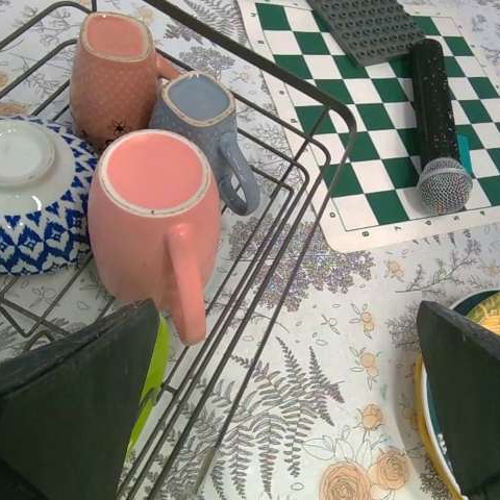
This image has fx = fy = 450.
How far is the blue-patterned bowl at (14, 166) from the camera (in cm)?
28.4
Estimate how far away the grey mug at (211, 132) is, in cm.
28.8
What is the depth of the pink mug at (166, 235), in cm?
24.9
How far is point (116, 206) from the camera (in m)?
0.22
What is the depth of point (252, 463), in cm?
30.7
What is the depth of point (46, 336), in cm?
30.0
